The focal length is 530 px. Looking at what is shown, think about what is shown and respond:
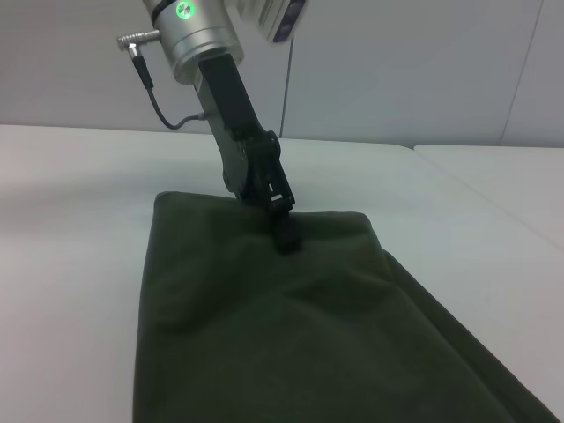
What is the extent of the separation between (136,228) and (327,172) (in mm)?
283

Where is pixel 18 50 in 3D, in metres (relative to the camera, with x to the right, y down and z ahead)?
(-0.333, -0.201, 0.669)

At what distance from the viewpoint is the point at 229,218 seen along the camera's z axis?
0.45 meters

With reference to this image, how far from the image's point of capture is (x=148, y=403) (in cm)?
28.0

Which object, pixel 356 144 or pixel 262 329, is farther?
pixel 356 144

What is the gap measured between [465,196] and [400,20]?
0.29 metres

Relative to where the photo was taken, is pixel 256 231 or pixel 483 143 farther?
pixel 483 143

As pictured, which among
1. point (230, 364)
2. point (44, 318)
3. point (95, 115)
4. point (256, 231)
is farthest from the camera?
point (95, 115)

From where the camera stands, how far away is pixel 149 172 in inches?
24.05

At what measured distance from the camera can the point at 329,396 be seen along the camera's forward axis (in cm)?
28.5

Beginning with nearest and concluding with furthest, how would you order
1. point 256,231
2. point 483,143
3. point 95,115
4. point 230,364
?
point 230,364, point 256,231, point 95,115, point 483,143

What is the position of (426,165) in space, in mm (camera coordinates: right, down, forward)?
(199, -68, 763)

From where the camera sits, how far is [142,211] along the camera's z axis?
513 millimetres

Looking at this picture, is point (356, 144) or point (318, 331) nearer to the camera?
point (318, 331)

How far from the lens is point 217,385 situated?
0.933 feet

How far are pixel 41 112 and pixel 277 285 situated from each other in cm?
50.1

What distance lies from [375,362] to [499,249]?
270 millimetres

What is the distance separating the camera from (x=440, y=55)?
0.82 m

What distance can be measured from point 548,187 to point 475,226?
0.738 feet

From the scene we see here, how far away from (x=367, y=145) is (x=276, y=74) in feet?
0.59

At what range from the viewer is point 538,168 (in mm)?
810

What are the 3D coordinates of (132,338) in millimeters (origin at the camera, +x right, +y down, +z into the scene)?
(-99, 81, 345)

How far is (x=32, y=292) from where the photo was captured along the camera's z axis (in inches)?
14.85
